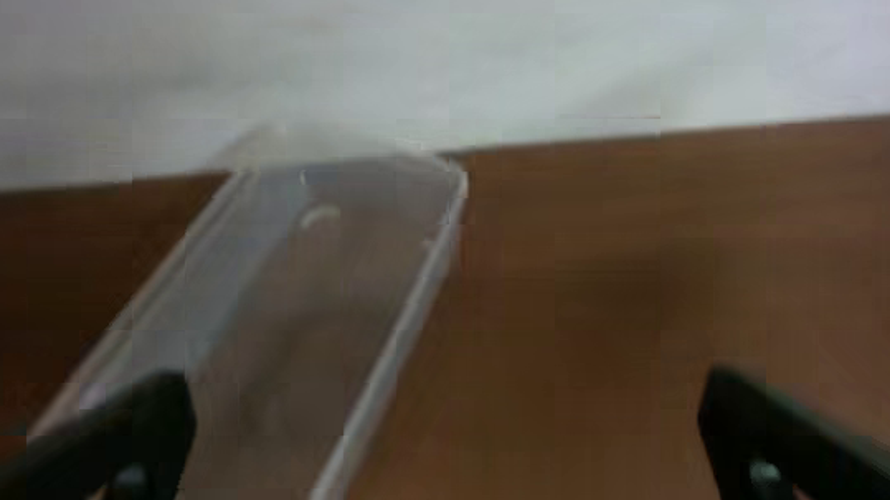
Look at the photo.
Prompt: Determine the left-right offset of the container at (278, 309) from the fingertips. (in cm)
Response: left by 15.5

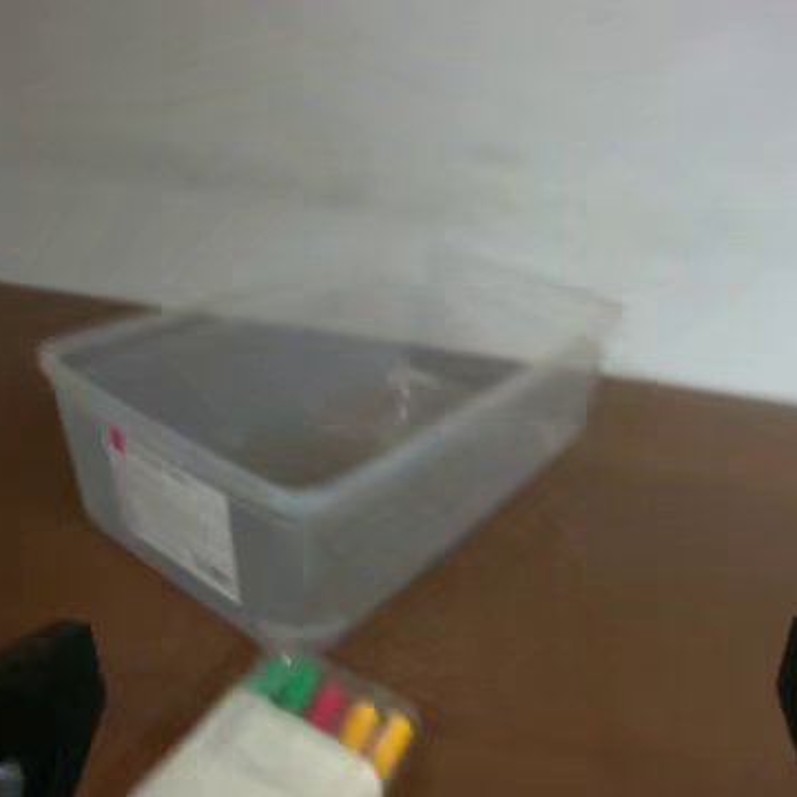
Prompt: Determine the left-right offset of the container at (308, 421) from the fingertips. (in cm)
Response: left by 9.6

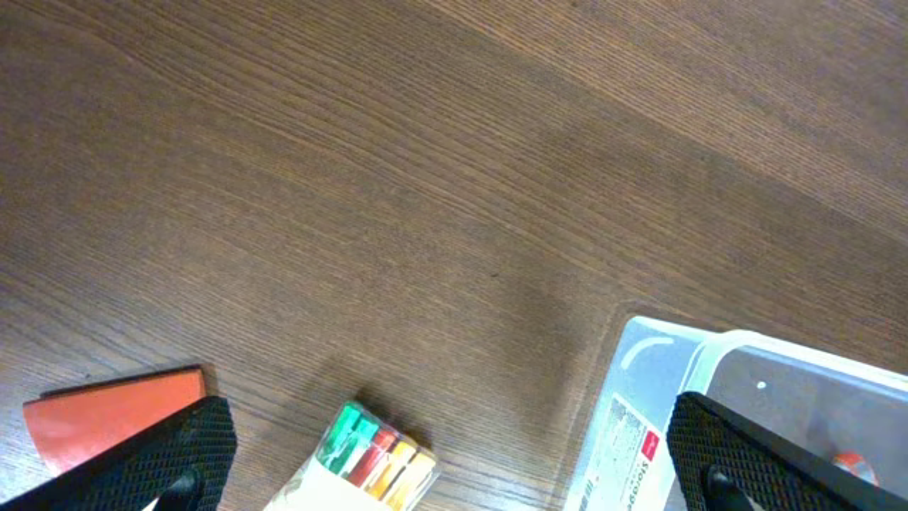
Prompt: Determine the left-right offset of the white label at (619, 477) from the fingertips. (in cm)
Response: right by 8.5

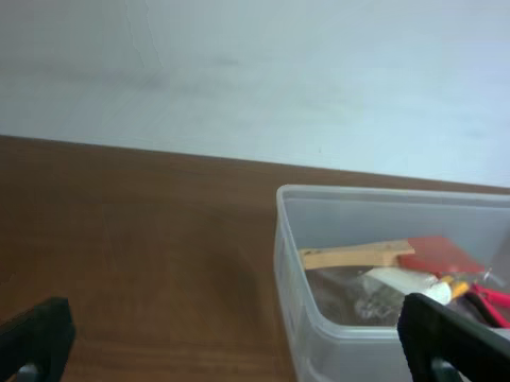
Prompt: Determine the left-right offset of the pliers at (482, 297) from the fingertips. (in cm)
Response: right by 27.2

